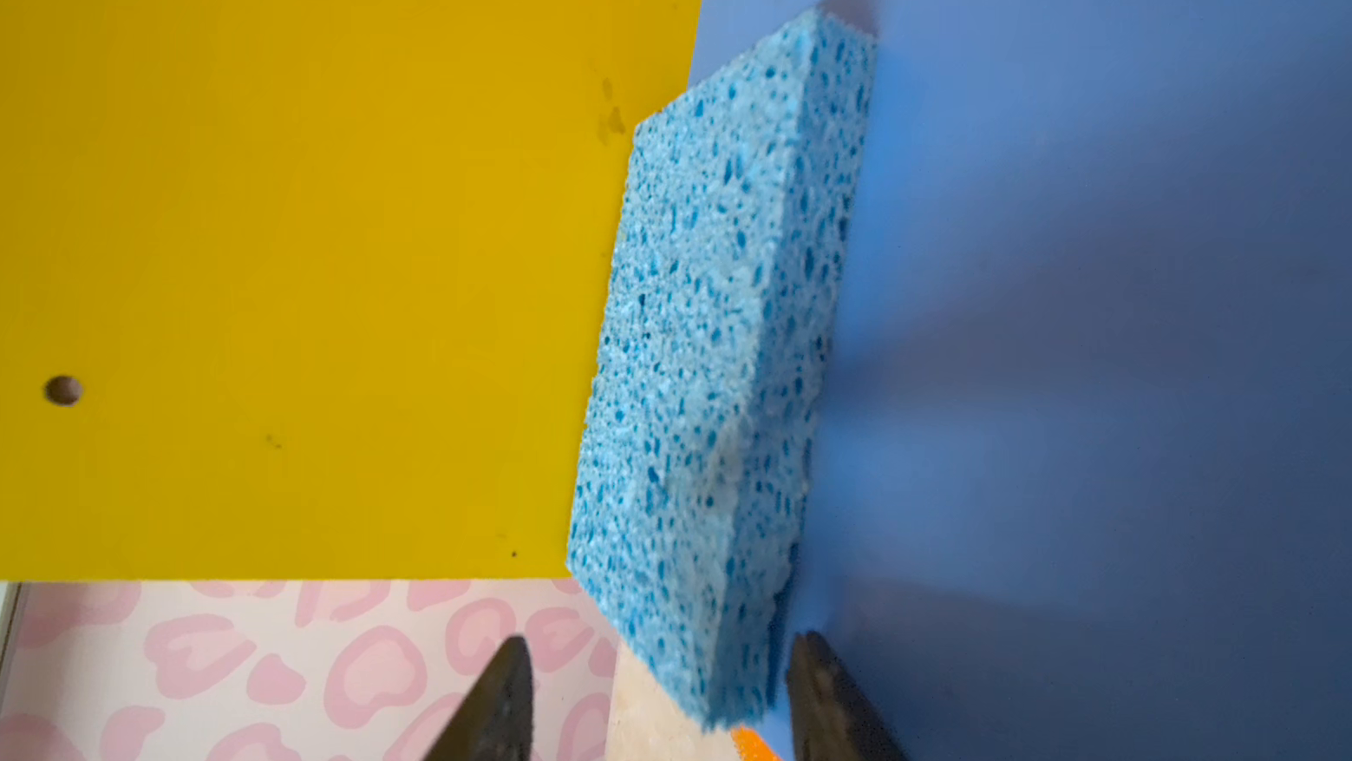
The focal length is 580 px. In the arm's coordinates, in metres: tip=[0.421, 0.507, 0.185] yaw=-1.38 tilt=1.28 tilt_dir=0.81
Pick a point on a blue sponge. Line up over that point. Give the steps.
Blue sponge: at (693, 482)
Spot straight below the gripper: (722, 665)
Gap right in the picture ≈ -0.003 m
Gap up in the picture ≈ 0.030 m
Picture right, in the arm's axes = (cos(yaw), sin(yaw)) = (cos(-1.38), sin(-1.38)) = (0.190, -0.982)
Picture up, in the arm's axes = (-sin(yaw), cos(yaw)) = (0.982, 0.190)
Move = gap right × picture right + gap up × picture up = -0.003 × (0.190, -0.982) + 0.030 × (0.982, 0.190) = (0.029, 0.009) m
Goal = tip + move = (0.421, 0.507) + (0.029, 0.009) = (0.450, 0.516) m
Distance to move = √(0.029² + 0.009²) = 0.030 m
Lined up before the move (within 0.02 m)? 0.030 ≥ 0.02, so no
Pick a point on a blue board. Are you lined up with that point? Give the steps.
Blue board: at (1144, 583)
Spot straight below the gripper: (722, 665)
Gap right in the picture ≈ 0.060 m
Gap up in the picture ≈ 0.010 m
Picture right, in the arm's axes = (cos(yaw), sin(yaw)) = (cos(-1.38), sin(-1.38)) = (0.190, -0.982)
Picture up, in the arm's axes = (-sin(yaw), cos(yaw)) = (0.982, 0.190)
Move = gap right × picture right + gap up × picture up = 0.060 × (0.190, -0.982) + 0.010 × (0.982, 0.190) = (0.021, -0.057) m
Goal = tip + move = (0.421, 0.507) + (0.021, -0.057) = (0.442, 0.450) m
Distance to move = √(0.021² + (-0.057)²) = 0.061 m
Lined up (within 0.02 m)? 0.061 ≥ 0.02, so no
